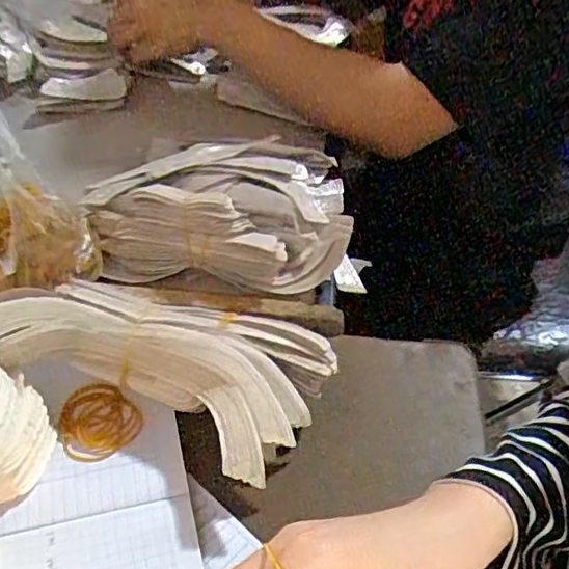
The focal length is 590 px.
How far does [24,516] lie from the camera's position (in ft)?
1.21

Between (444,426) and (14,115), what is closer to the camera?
(444,426)

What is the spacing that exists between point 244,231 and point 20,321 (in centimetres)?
19.7

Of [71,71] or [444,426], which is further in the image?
[71,71]

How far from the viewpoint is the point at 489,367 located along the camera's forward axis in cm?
95.4

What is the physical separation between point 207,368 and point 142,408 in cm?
7.5

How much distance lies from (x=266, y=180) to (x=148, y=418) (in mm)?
257

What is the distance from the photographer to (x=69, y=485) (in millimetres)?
386

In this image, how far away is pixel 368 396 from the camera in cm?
46.1

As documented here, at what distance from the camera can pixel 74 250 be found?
1.611 feet

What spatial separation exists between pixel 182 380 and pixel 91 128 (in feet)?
1.42

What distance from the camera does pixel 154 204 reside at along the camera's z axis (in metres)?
0.51

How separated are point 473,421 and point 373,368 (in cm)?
8.7

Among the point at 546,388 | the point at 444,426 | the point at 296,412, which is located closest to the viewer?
the point at 296,412

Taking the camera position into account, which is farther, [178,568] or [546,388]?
[546,388]

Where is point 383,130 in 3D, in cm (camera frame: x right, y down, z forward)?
(13.1, -20.0, 82.6)

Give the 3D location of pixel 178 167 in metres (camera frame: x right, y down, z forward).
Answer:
(-0.099, -0.105, 0.563)

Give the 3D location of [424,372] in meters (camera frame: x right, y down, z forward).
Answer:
(0.113, 0.072, 0.475)

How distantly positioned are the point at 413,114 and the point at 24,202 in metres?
0.54

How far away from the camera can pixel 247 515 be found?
0.39 meters

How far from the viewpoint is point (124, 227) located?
52.4 cm

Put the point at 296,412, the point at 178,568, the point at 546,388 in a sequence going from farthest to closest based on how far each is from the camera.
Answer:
the point at 546,388, the point at 296,412, the point at 178,568

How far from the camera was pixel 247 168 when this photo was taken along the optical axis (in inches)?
22.51
